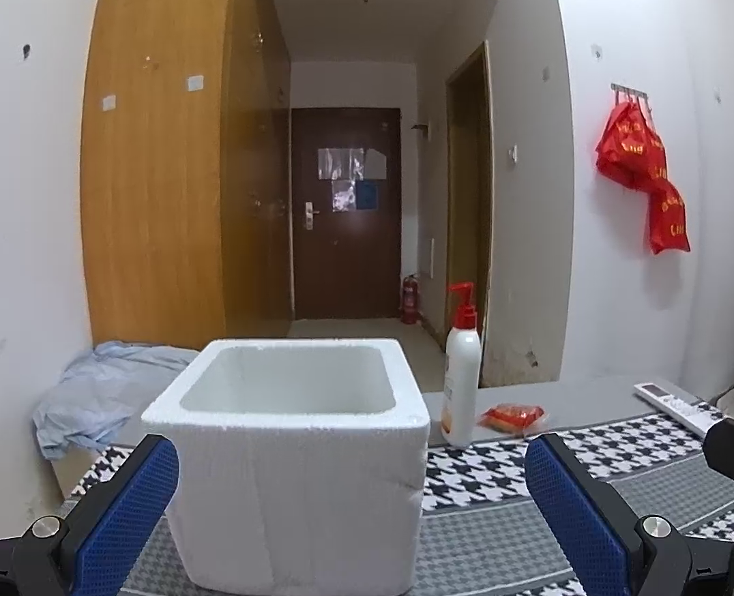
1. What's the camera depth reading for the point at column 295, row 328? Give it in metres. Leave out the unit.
3.65
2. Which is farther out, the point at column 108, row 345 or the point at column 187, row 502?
point at column 108, row 345
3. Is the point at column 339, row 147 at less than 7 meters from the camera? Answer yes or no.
Yes
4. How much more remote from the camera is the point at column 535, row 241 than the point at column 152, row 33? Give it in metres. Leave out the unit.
0.49
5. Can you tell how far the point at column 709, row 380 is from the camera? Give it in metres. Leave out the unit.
1.58
